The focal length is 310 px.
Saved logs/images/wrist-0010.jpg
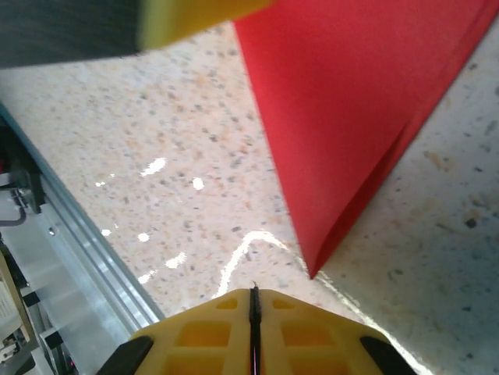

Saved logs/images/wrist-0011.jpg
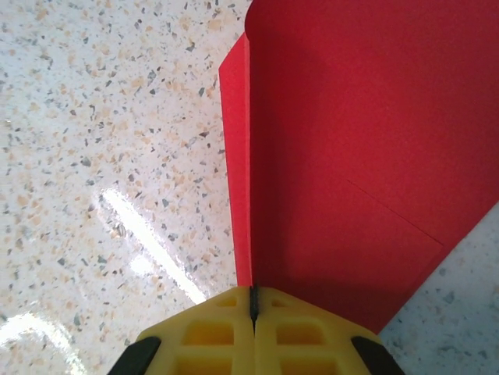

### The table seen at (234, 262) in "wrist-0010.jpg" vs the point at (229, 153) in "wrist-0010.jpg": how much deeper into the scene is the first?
2.0 cm

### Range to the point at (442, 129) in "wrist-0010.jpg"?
6.2 cm

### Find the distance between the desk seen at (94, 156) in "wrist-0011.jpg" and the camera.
11.7 cm

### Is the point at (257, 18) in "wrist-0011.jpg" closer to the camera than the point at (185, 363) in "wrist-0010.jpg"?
nope

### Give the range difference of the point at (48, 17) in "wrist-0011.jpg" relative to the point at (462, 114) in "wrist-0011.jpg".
3.5 cm

